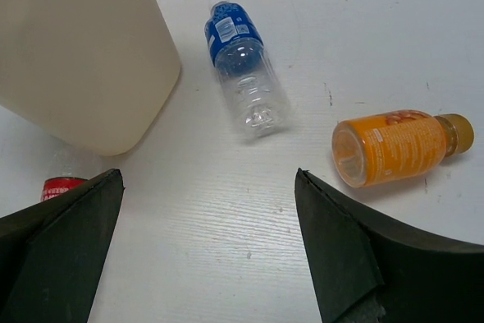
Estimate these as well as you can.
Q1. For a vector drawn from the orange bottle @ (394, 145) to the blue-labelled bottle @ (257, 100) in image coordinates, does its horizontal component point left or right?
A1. Left

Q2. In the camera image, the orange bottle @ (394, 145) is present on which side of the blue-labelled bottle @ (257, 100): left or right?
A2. Right

